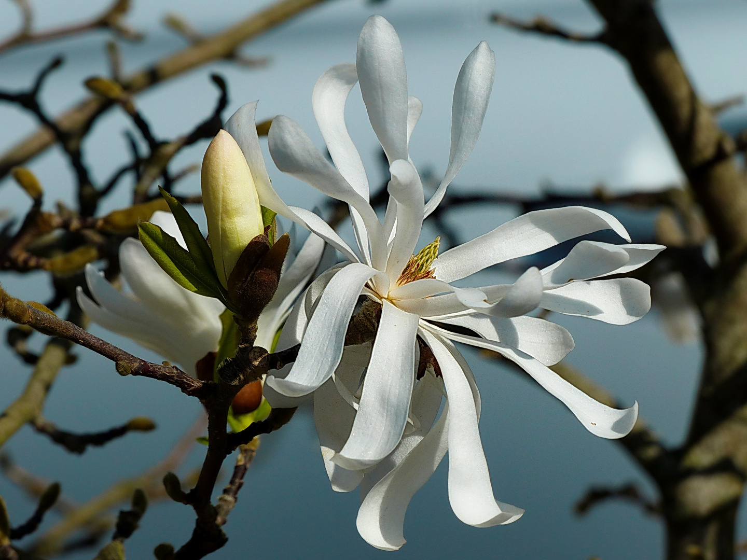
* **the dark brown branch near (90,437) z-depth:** 29.5 cm
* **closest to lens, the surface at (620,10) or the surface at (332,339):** the surface at (332,339)
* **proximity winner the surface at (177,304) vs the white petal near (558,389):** the white petal near (558,389)
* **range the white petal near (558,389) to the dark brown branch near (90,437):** 15.1 cm
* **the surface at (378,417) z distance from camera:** 17.8 cm
